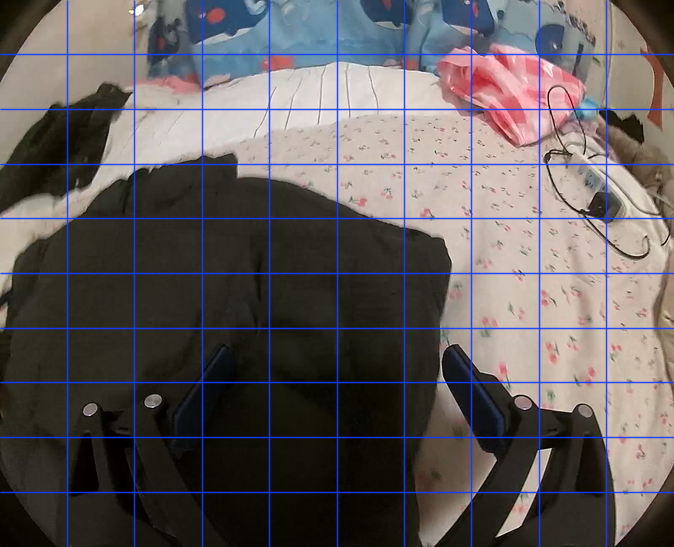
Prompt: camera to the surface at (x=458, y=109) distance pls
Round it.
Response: ~40cm

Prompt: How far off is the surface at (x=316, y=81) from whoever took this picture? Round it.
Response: ~46cm

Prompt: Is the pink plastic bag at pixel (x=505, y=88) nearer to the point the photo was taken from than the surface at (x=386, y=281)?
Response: no

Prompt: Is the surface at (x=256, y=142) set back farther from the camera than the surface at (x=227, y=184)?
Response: yes

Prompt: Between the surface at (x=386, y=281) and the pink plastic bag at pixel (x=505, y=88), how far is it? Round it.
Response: ~50cm

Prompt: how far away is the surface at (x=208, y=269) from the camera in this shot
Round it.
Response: ~15cm

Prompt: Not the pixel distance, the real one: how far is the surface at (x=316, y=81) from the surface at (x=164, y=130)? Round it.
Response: ~37cm

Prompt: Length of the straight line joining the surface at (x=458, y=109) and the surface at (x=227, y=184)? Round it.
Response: ~46cm

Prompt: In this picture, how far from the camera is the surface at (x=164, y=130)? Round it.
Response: ~44cm

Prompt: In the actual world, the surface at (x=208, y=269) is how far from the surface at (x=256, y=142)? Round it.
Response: ~31cm

